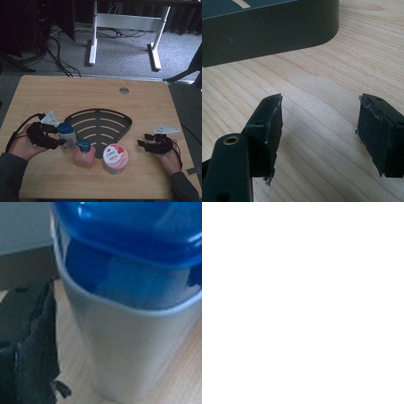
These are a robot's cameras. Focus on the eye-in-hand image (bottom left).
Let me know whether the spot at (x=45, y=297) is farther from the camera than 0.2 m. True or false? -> false
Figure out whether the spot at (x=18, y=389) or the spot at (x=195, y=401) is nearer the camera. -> the spot at (x=18, y=389)
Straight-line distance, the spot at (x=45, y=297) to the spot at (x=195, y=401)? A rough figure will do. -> 0.13 m
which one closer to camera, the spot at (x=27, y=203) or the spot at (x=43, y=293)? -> the spot at (x=43, y=293)
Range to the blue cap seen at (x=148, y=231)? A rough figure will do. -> 0.06 m
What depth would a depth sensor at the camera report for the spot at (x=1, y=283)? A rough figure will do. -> 0.22 m
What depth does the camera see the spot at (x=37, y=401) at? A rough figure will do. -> 0.09 m
